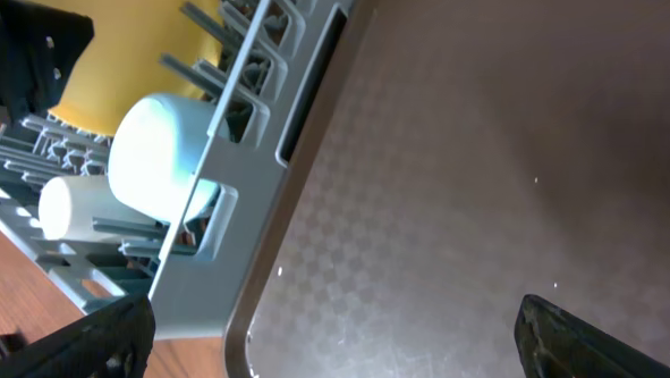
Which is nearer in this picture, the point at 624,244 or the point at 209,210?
the point at 624,244

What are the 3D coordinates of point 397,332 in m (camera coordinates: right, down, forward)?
(0.045, 0.103, 0.265)

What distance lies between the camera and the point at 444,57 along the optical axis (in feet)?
0.972

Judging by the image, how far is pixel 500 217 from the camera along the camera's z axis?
25.1 centimetres

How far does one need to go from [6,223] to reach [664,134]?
1.881 feet

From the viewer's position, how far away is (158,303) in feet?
0.911

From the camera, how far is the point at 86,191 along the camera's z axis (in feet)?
1.139

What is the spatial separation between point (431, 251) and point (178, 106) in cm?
23.3

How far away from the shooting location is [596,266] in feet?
0.723

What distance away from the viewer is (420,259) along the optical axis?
0.270 metres

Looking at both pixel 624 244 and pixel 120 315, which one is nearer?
pixel 120 315

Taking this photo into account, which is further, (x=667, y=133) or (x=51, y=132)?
(x=51, y=132)

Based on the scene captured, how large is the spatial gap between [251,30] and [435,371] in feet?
0.901

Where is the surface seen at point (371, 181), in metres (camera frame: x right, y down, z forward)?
(0.030, -0.006, 0.302)

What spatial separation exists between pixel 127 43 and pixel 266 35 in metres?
0.146

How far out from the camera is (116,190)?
1.023ft

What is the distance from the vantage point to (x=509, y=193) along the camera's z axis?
252 millimetres

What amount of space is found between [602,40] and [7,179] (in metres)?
0.701

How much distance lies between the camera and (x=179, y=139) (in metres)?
0.286

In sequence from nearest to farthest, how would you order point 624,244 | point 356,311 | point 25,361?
point 25,361 < point 624,244 < point 356,311

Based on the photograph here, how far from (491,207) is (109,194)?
0.350 metres

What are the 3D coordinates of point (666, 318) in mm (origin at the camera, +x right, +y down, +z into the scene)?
(181, 71, 201)

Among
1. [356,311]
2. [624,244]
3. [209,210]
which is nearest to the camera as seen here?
[624,244]
